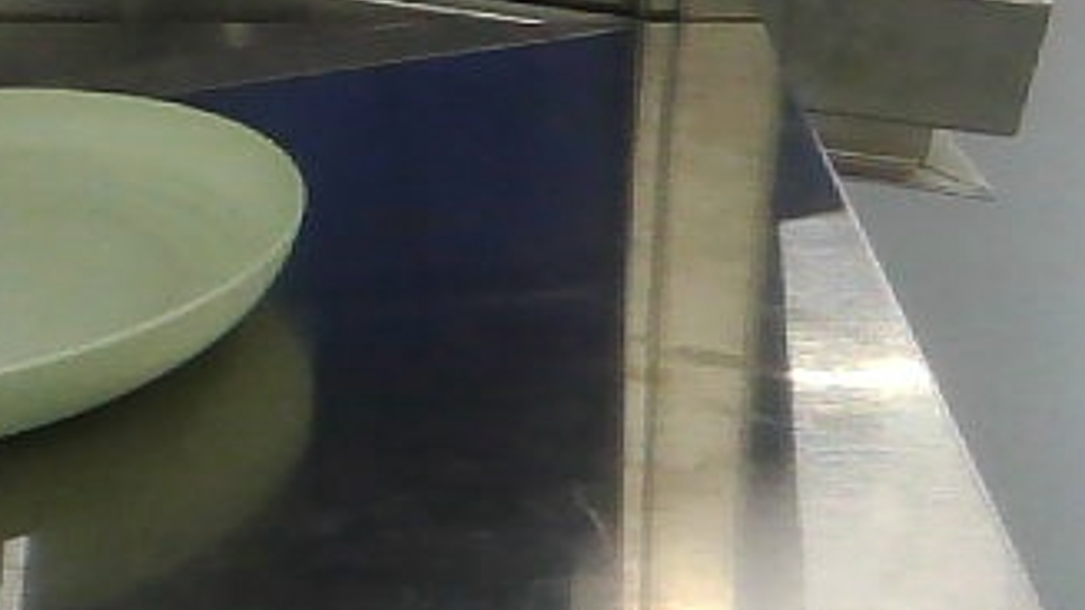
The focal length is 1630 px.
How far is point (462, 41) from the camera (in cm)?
79.7
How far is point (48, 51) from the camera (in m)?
0.767
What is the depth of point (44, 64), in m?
0.768
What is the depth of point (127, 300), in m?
0.452
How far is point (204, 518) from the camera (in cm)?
40.5
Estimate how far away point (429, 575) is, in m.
0.337
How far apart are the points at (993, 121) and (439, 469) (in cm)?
51.5
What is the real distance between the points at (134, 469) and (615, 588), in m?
0.128
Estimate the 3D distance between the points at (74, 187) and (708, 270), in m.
0.340
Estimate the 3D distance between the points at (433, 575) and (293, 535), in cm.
3.3
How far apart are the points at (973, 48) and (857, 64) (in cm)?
5.5
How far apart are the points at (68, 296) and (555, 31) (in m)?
0.398
